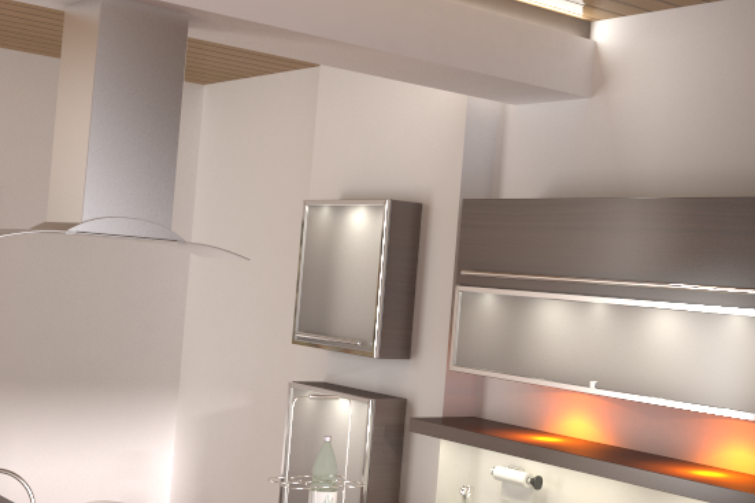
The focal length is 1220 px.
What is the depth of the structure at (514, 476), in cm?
427.8
